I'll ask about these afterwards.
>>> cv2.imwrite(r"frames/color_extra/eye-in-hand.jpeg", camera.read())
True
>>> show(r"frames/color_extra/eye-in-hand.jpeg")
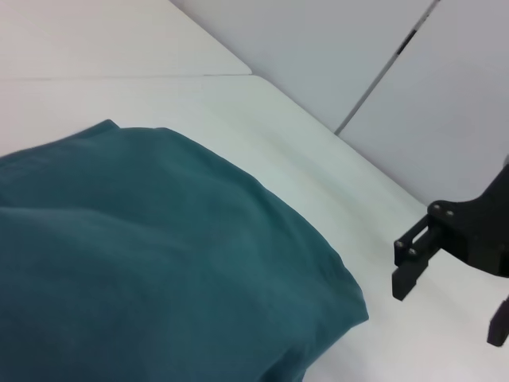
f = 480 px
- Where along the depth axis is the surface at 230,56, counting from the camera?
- around 838 mm
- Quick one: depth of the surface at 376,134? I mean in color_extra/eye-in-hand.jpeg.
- around 788 mm
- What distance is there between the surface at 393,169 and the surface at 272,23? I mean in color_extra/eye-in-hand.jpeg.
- around 314 mm
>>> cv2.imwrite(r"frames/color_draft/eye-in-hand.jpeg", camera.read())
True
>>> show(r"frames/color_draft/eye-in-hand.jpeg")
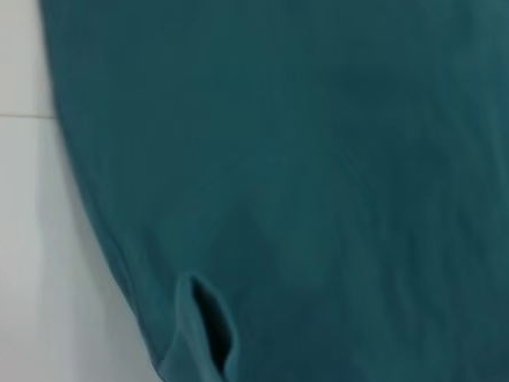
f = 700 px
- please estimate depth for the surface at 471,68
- around 472 mm
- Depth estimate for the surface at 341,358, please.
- around 341 mm
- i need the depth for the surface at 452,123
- around 443 mm
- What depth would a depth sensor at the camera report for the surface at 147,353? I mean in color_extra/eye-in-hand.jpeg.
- around 213 mm
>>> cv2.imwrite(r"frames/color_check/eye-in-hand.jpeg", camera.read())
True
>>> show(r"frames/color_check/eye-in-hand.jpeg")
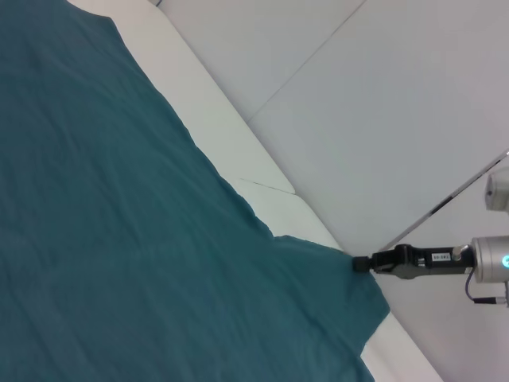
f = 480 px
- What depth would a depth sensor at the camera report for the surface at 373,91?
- around 854 mm
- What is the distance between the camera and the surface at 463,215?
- around 768 mm
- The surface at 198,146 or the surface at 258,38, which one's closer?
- the surface at 198,146
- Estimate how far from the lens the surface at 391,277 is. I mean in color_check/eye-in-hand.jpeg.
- around 821 mm
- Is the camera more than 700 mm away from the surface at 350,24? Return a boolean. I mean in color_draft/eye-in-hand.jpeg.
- false
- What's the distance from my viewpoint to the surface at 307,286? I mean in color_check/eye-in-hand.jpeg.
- around 602 mm
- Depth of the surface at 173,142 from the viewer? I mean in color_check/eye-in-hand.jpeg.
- around 606 mm
